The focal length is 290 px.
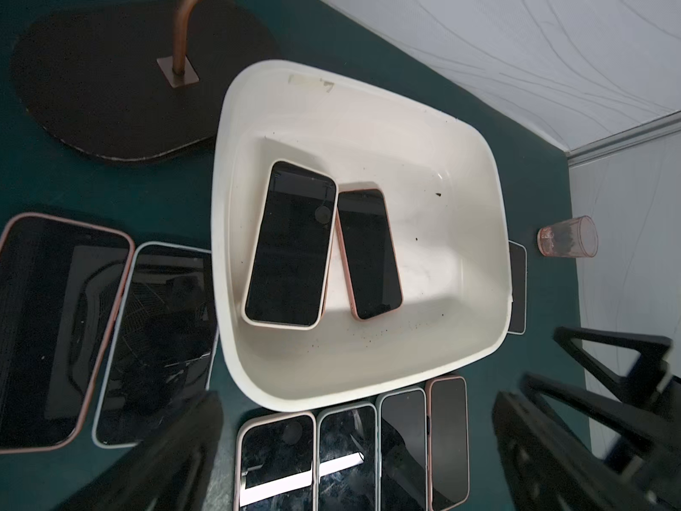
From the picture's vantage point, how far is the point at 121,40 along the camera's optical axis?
249 millimetres

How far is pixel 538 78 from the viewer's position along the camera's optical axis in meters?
0.471

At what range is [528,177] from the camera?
564mm

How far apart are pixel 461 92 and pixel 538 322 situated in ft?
1.395

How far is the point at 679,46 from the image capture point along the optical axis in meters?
0.386

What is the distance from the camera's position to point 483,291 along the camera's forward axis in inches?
15.28

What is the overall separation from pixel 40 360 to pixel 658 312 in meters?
0.896

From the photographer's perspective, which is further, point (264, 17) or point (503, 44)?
point (503, 44)

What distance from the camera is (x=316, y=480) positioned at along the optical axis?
302 mm

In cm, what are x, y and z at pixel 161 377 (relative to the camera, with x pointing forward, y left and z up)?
(25.0, 14.7, -9.4)

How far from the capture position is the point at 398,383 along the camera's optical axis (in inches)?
10.80

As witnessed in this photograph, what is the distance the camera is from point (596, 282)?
24.24 inches

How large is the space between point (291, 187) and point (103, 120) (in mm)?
153

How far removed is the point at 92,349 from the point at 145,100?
0.636ft

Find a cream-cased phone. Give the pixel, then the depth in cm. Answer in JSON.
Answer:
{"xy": [291, 243], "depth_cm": 27.8}

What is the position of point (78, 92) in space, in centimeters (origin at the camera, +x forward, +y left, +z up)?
(23.3, 20.4, 11.9)

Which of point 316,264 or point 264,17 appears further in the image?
point 264,17

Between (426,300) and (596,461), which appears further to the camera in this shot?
(426,300)
